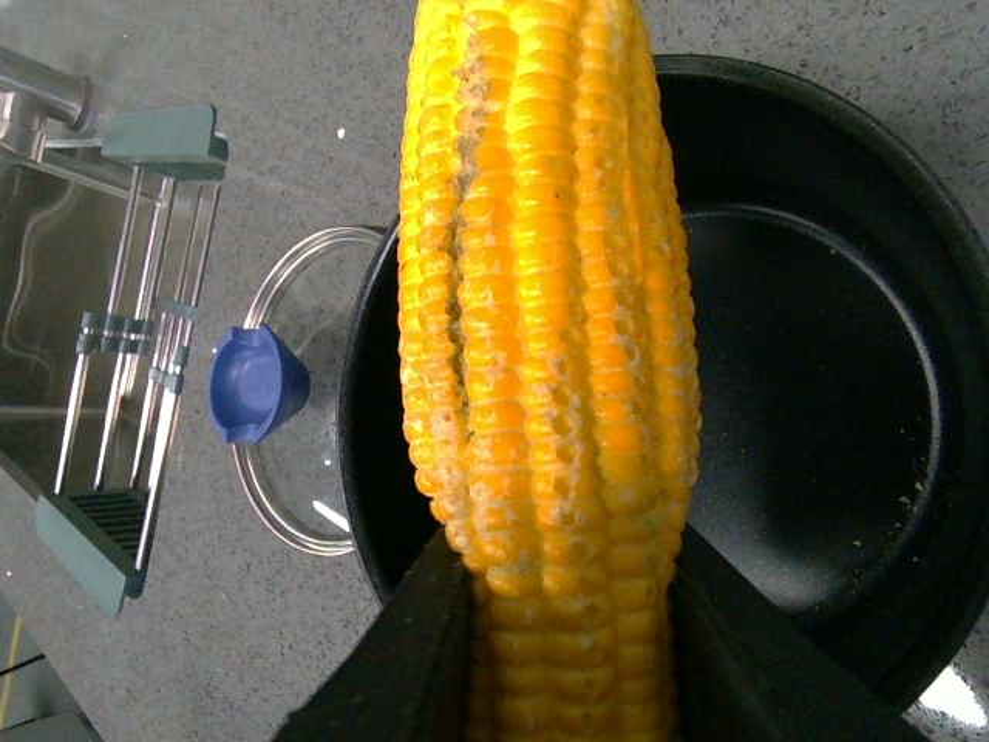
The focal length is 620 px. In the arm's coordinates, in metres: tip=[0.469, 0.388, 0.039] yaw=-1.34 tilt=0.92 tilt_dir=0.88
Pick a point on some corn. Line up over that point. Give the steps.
Corn: at (540, 308)
Spot straight below the gripper: (764, 502)
Gap right in the picture ≈ 0.015 m (measured in the arm's xy plane; from this camera angle, the point appears left of the landing spot)
Gap up in the picture ≈ 0.027 m
Picture right, in the arm's axes = (cos(yaw), sin(yaw)) = (cos(-1.34), sin(-1.34)) = (0.229, -0.973)
Picture up, in the arm's axes = (-sin(yaw), cos(yaw)) = (0.973, 0.229)
Move = gap right × picture right + gap up × picture up = 0.015 × (0.229, -0.973) + 0.027 × (0.973, 0.229) = (0.030, -0.008) m
Target = tip + move = (0.469, 0.388) + (0.030, -0.008) = (0.499, 0.380) m
Length of the move = √(0.030² + (-0.008)²) = 0.031 m
Already lined up (within 0.02 m)? 0.031 ≥ 0.02, so no
